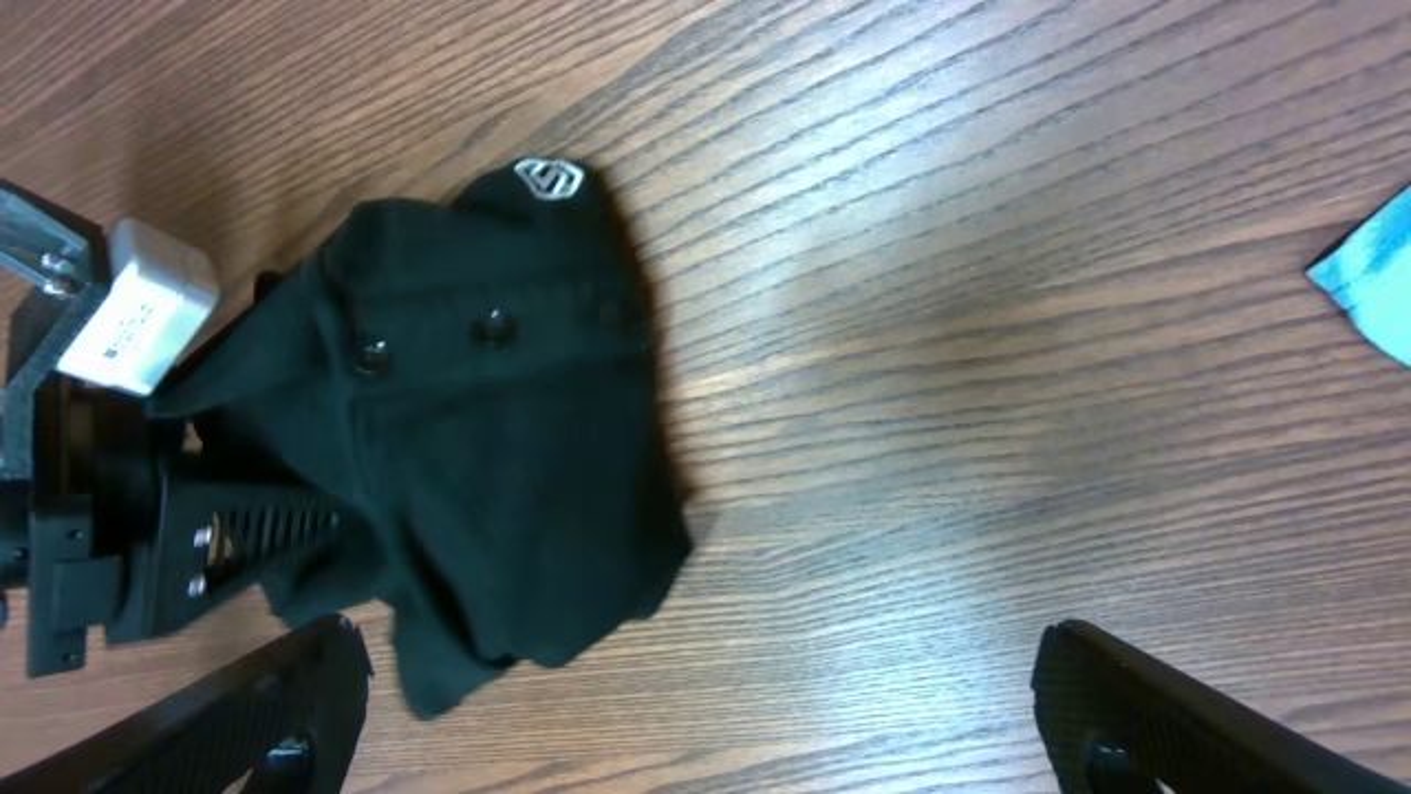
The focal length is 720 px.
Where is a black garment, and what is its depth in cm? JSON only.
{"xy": [433, 376], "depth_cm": 25.1}
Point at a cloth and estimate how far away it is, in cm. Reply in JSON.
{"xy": [1363, 272], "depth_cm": 20.5}
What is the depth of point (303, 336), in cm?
23.1
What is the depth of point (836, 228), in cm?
24.8
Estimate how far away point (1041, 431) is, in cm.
24.6
